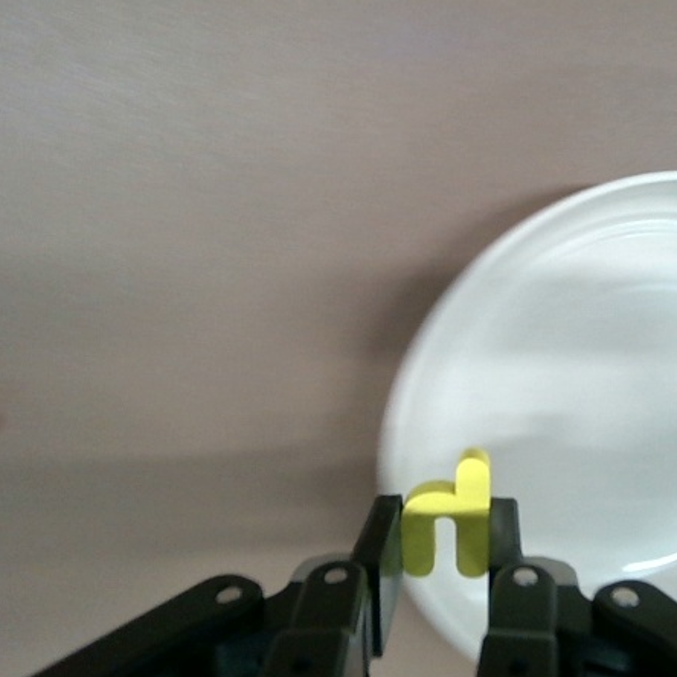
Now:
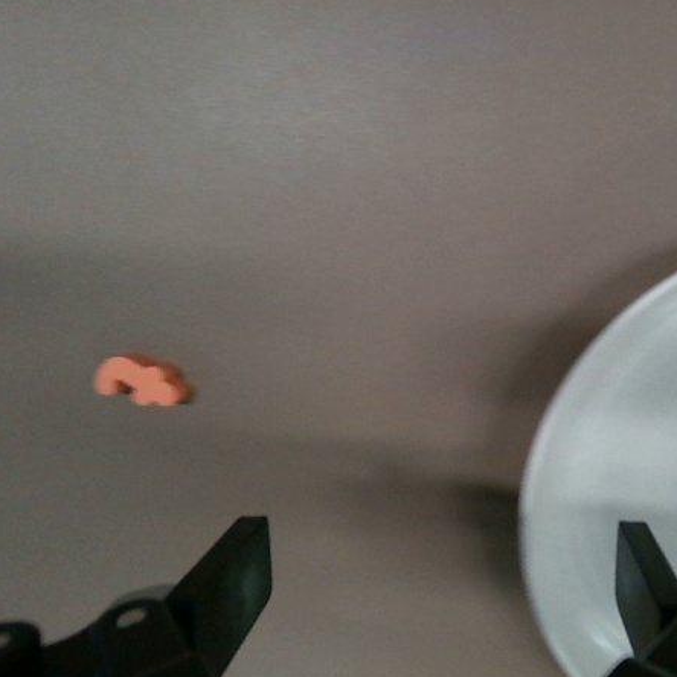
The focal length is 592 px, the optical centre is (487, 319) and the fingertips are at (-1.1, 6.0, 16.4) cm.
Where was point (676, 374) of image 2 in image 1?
[528, 323]
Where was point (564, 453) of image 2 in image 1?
[432, 398]
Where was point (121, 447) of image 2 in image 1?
out of view
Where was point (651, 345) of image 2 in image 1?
[503, 297]
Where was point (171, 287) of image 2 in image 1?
out of view
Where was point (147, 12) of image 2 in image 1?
out of view
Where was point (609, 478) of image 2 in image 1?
[475, 419]
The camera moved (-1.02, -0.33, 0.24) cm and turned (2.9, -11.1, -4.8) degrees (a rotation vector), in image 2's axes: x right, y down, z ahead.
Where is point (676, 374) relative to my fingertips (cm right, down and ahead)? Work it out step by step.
Match in image 1: (528, 323)
Lens distortion: small
Without the rotation = (528, 323) rotated by (-2.9, 11.1, 4.8) degrees = (645, 362)
Parallax in x = 645 - 676 = -31 px
Pixels from centre = 645 - 487 = 158 px
Depth = (focal length * move right - pixels from centre * move ahead) / parallax = (592 * (-1.02) - 158 * 0.24) / (-31) = (-603.84 - 37.92) / (-31) = -641.76 / (-31) = 20.7 cm
Right of the camera = (x - centre x) * depth / focal length = (676 - 487) * 20.7 / 592 = 6.6 cm
Down from the camera = (y - centre y) * depth / focal length = (374 - 319) * 20.7 / 592 = 1.9 cm
From the fingertips = (right, down, depth) - fingertips = (6.6, 1.9, 20.7) - (-1.1, 6.0, 16.4) = (7.7, -4.1, 4.3) cm
If I closed now, would that point be between the fingertips? no
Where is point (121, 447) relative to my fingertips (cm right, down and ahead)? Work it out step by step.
Match in image 1: out of view, so can't triangulate
Depth by eye ~ 23.2 cm
Right of the camera ~ -14.5 cm
Down from the camera ~ 5.1 cm
From the fingertips = (right, down, depth) - fingertips = (-14.5, 5.1, 23.2) - (-1.1, 6.0, 16.4) = (-13.4, -0.9, 6.8) cm
If I closed now, would that point be between the fingertips? no
